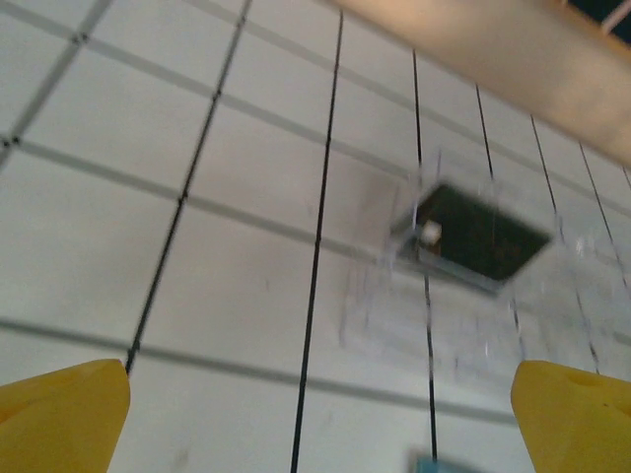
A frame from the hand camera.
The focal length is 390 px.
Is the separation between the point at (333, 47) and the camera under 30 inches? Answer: yes
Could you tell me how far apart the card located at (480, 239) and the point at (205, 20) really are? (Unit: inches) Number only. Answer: 11.5
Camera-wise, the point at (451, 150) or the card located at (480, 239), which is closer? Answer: card located at (480, 239)
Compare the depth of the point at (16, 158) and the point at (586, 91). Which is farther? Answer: point at (586, 91)
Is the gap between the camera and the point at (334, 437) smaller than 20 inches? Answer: yes
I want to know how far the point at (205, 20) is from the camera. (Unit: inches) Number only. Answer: 13.3
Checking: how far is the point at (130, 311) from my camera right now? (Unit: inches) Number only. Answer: 8.4
